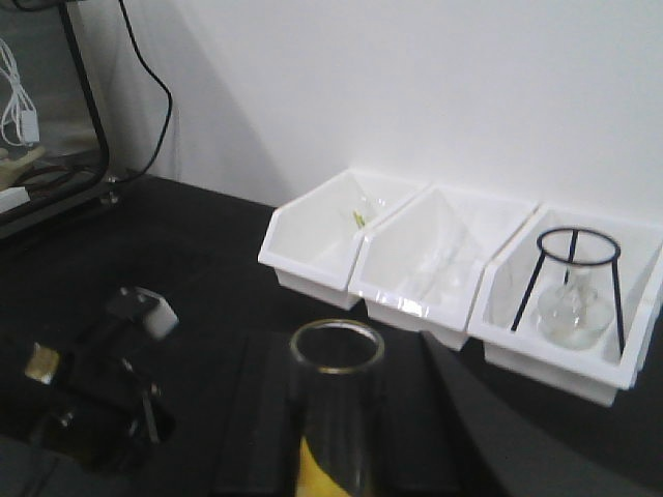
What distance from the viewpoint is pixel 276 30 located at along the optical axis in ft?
2.734

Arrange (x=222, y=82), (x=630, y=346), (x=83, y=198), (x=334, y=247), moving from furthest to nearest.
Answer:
(x=83, y=198) > (x=222, y=82) > (x=334, y=247) > (x=630, y=346)

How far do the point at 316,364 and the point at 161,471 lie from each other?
0.031m

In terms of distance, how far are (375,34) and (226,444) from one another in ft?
2.381

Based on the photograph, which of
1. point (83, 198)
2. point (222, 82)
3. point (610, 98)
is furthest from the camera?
point (83, 198)

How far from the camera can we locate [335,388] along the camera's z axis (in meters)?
0.092

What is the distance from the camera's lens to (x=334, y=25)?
76.4 centimetres

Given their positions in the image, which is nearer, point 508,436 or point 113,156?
point 508,436

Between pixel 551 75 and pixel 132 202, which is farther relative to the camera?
pixel 132 202

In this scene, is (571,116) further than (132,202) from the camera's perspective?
No

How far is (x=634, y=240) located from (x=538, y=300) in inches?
5.92

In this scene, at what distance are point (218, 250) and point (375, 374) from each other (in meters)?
0.821

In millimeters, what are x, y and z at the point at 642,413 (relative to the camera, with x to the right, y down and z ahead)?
(306, 179, 508)

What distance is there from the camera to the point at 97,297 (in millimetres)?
794

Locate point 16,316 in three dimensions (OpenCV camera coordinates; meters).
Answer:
(-0.469, 0.126, 0.772)

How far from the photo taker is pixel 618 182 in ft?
2.037

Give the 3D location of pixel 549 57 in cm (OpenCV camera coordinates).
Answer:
(25.6, -20.5, 60.6)

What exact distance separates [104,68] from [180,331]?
2.492 ft

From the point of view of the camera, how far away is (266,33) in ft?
2.783

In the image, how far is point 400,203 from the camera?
73.1cm

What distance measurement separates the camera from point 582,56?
58.5 centimetres

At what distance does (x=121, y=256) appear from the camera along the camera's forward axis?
905 millimetres

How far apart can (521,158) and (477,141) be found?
0.064 m
